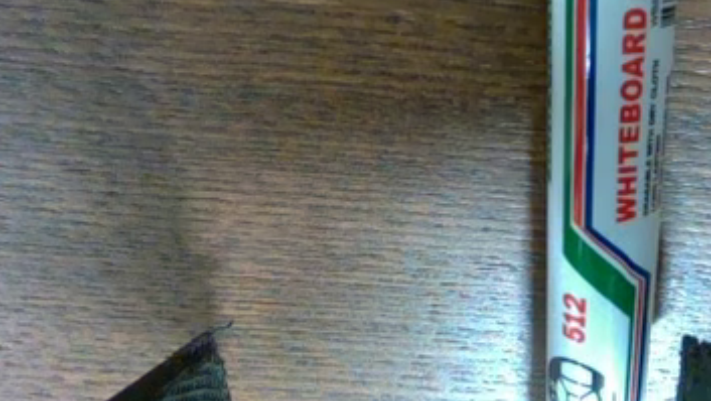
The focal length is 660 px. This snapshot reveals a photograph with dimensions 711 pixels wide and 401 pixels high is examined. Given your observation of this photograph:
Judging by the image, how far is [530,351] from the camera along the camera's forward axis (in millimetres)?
107

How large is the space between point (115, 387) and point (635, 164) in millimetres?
89

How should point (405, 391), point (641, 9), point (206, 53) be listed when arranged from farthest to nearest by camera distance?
point (405, 391) → point (206, 53) → point (641, 9)

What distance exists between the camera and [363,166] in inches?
3.79

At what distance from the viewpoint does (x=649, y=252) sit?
83 mm

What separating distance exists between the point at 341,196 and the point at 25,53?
4.7cm

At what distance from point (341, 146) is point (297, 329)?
0.032 meters

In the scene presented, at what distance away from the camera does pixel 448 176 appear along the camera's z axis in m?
0.096

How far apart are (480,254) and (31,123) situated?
67 mm

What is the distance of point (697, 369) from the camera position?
0.085 meters

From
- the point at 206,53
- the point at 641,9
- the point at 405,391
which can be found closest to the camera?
the point at 641,9

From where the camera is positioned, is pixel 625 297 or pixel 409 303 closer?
pixel 625 297

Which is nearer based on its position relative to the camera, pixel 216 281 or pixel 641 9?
pixel 641 9

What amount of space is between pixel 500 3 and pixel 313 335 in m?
0.060

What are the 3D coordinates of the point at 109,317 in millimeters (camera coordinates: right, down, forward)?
(-37, 18, 110)

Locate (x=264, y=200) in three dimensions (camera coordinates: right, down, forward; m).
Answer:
(-0.013, 0.000, 0.100)

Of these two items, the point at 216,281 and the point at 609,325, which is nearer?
the point at 609,325

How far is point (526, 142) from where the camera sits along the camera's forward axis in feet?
0.303

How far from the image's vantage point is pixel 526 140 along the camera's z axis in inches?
3.64

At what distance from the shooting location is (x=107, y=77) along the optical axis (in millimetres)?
94

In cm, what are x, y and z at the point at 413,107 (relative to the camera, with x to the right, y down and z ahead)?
(0.8, -1.3, 9.2)

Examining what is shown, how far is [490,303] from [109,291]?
0.059 metres

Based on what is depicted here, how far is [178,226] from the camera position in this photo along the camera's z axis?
10.3cm
